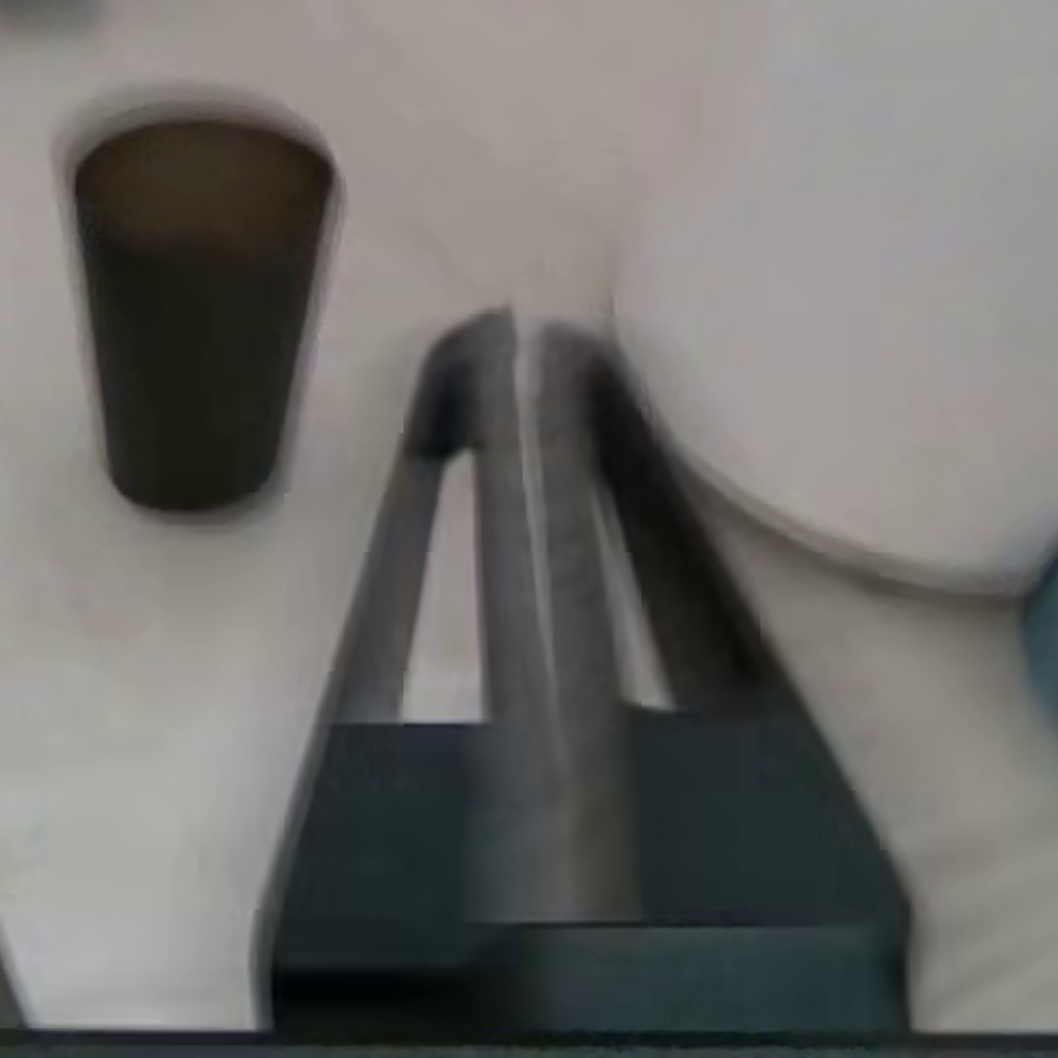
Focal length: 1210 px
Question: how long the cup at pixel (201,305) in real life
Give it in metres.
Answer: 0.127 metres

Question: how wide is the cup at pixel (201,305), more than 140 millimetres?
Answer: no

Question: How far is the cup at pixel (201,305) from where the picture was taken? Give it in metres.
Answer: 0.332 metres

